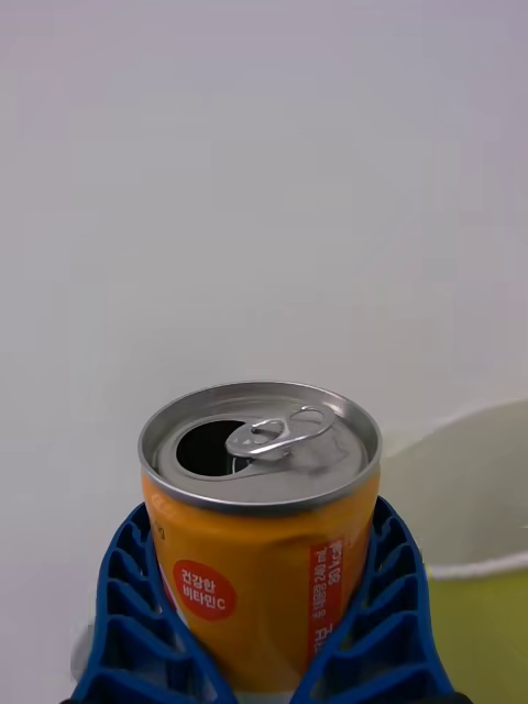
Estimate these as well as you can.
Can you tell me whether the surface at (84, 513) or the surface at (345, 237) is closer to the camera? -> the surface at (345, 237)
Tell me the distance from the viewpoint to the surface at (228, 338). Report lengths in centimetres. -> 39.8 cm
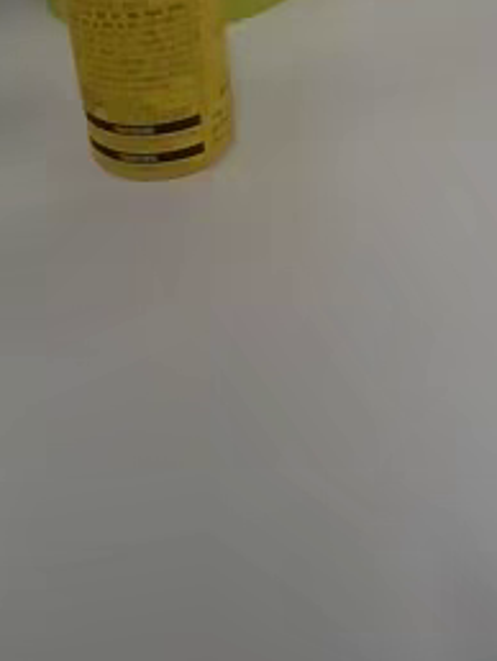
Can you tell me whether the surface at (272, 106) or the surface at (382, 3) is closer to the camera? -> the surface at (272, 106)
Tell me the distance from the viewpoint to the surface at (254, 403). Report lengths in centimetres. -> 31.4 cm
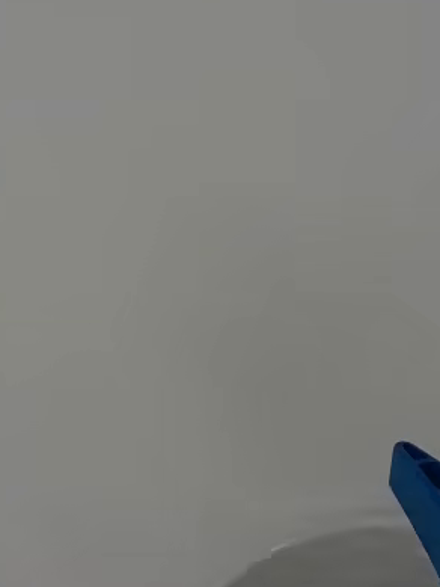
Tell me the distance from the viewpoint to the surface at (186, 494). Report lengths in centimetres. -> 41.7 cm
